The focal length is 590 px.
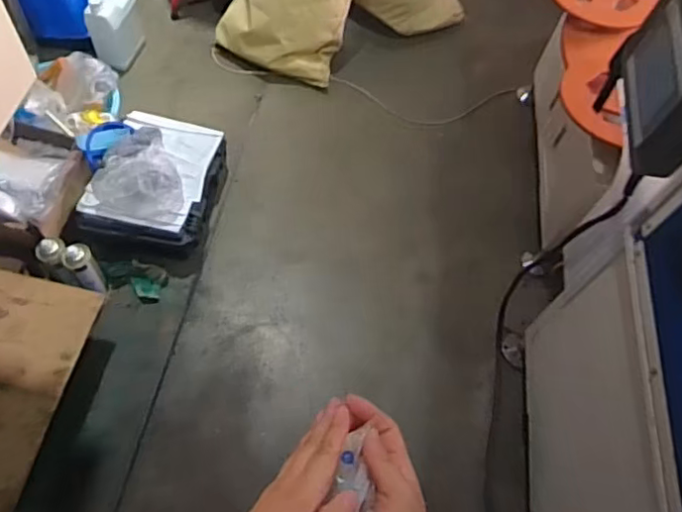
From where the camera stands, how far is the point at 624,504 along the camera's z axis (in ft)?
3.052

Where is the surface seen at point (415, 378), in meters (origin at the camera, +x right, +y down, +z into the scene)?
(0.196, 0.325, 1.596)

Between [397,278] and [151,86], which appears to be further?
[151,86]

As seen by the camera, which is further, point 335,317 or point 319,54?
point 319,54

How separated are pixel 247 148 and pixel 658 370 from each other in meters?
1.271

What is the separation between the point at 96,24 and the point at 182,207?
717 millimetres

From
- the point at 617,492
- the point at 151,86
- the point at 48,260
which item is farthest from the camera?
the point at 151,86

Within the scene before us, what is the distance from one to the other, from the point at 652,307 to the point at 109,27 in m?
1.620

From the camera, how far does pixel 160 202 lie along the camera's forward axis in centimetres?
144.9

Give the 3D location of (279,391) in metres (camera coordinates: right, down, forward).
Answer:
(-0.160, 0.344, 1.503)

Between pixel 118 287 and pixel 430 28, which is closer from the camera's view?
pixel 118 287

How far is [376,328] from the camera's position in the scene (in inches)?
64.53

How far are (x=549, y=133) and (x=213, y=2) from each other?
124.4 centimetres

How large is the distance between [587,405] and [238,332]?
83.6cm

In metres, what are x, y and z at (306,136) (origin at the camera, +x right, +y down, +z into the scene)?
(-0.111, -0.382, 1.842)

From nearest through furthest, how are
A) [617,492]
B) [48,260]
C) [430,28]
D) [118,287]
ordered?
[617,492]
[48,260]
[118,287]
[430,28]

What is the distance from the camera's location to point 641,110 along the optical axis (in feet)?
3.279

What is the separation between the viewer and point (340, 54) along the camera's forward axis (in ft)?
6.936

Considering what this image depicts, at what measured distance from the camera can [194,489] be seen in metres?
1.377

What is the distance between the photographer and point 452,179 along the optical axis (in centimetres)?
188.0

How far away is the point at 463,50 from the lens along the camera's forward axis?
2128mm

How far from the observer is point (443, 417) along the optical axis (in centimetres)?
155.7

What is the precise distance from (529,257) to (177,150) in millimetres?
1045
